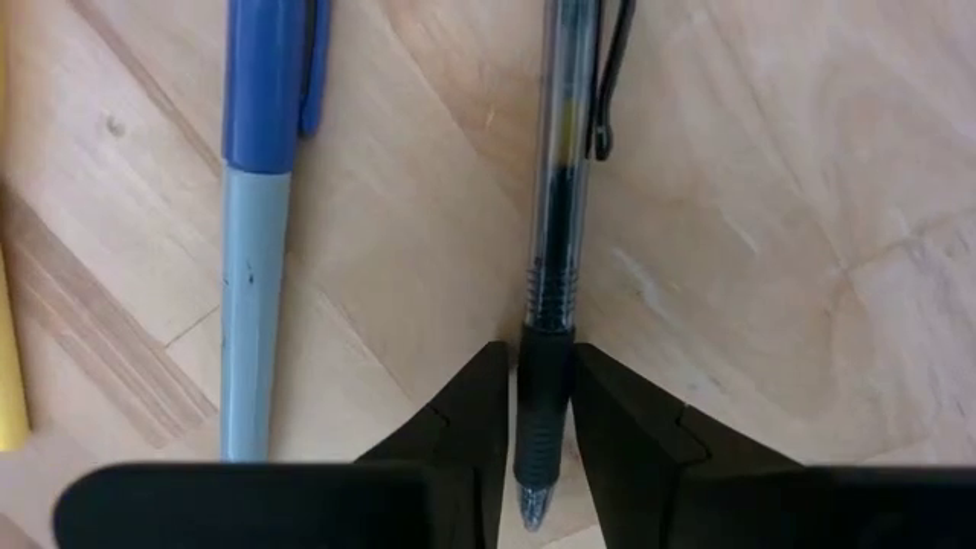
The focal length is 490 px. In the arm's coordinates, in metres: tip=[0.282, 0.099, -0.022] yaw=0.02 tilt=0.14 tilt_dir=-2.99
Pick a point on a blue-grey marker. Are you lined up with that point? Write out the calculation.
Blue-grey marker: at (261, 200)
Where the gripper would land: (538, 361)
Error right in the image ≈ -0.049 m
Error up in the image ≈ 0.038 m
Image right, in the arm's axes = (cos(yaw), sin(yaw)) = (cos(0.02), sin(0.02)) = (1.000, 0.020)
Image up, in the arm's axes = (-sin(yaw), cos(yaw)) = (-0.020, 1.000)
Move = error right × image right + error up × image up = -0.049 × (1.000, 0.020) + 0.038 × (-0.020, 1.000) = (-0.050, 0.037) m
Goal = tip + move = (0.282, 0.099) + (-0.050, 0.037) = (0.232, 0.136) m
Length of the move = √((-0.050)² + 0.037²) = 0.062 m
Lined up (within 0.02 m)? 0.062 ≥ 0.02, so no
